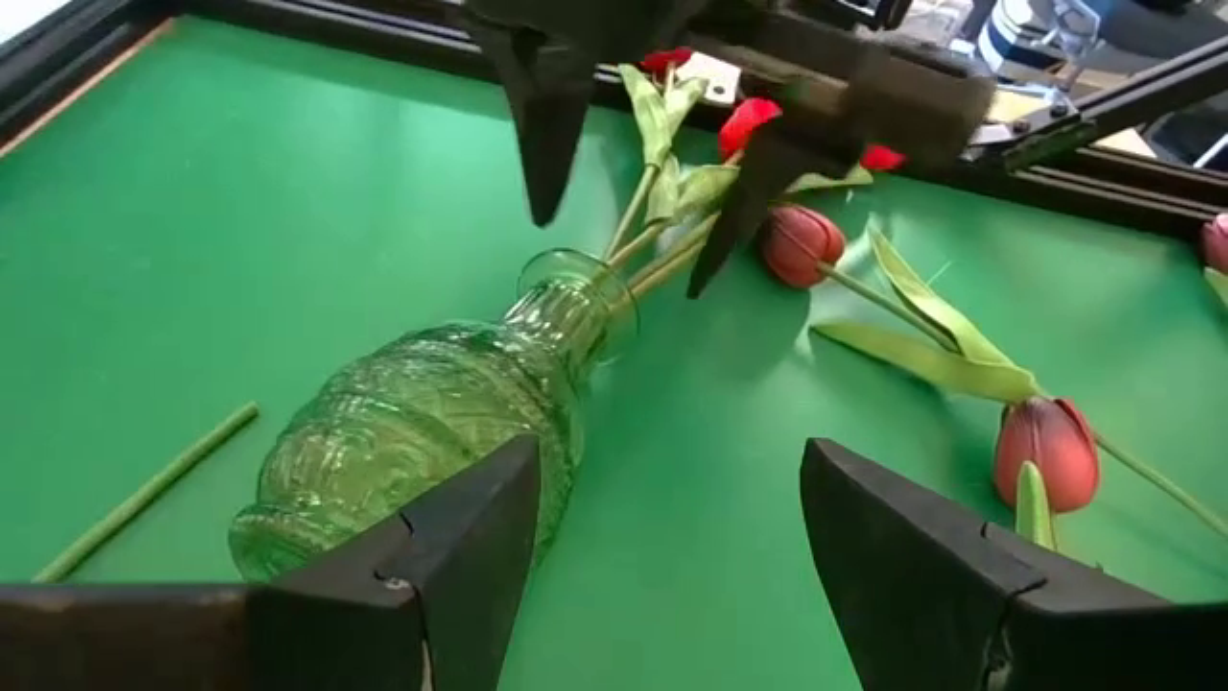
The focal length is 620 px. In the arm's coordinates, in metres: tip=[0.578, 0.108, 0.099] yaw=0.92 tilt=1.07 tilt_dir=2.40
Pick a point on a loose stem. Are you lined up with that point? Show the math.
Loose stem: pixel (144, 488)
Spot straight below the gripper: (596, 632)
Error right in the image ≈ -0.137 m
Error up in the image ≈ 0.030 m
Image right, in the arm's axes = (cos(yaw), sin(yaw)) = (cos(0.92), sin(0.92)) = (0.606, 0.796)
Image up, in the arm's axes = (-sin(yaw), cos(yaw)) = (-0.796, 0.606)
Move = error right × image right + error up × image up = -0.137 × (0.606, 0.796) + 0.030 × (-0.796, 0.606) = (-0.107, -0.091) m
New position = tip + move = (0.578, 0.108) + (-0.107, -0.091) = (0.471, 0.017) m
Length of the move = √((-0.107)² + (-0.091)²) = 0.140 m
Lined up (within 0.02 m)? 0.140 ≥ 0.02, so no
